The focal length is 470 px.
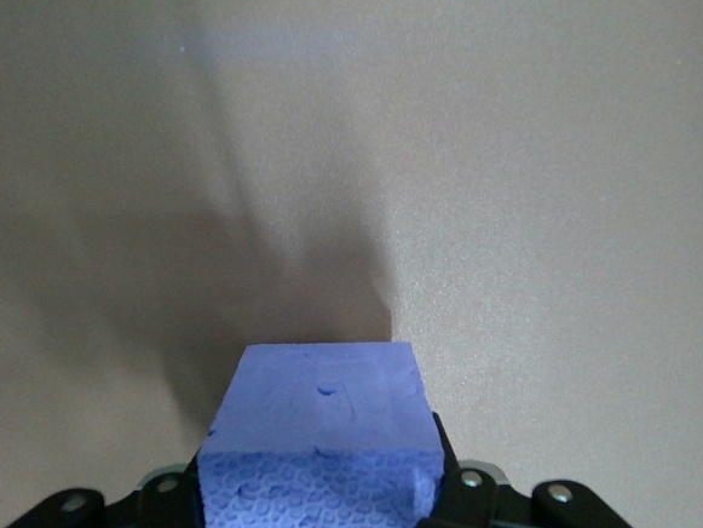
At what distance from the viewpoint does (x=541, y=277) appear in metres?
0.182

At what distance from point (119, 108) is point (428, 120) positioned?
105 millimetres

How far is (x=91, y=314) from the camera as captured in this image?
0.171m

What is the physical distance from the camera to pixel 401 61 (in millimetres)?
158

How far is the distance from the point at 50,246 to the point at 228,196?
0.211 feet

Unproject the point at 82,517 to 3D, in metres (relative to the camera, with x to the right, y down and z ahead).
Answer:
(-0.057, 0.054, 0.101)

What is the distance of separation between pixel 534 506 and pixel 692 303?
138mm

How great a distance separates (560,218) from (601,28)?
6.8 centimetres

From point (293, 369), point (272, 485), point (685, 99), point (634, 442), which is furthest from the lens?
point (634, 442)

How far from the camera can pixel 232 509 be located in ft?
0.357

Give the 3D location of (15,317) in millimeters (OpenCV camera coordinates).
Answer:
(-121, 19, 170)

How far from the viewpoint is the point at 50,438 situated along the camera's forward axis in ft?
0.597

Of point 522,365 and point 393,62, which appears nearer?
point 393,62

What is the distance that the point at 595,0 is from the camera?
0.518 feet

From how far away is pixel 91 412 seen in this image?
0.593ft

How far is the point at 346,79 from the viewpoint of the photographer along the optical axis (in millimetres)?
158

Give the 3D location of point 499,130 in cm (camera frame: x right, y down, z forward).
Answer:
(5.3, -4.8, 16.6)

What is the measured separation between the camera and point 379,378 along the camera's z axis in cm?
14.0

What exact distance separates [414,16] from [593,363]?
0.502 ft

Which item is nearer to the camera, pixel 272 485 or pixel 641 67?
pixel 272 485

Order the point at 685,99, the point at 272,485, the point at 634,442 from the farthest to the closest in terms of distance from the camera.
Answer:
the point at 634,442 > the point at 685,99 > the point at 272,485

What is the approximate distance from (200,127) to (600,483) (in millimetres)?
225

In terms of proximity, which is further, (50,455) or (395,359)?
(50,455)
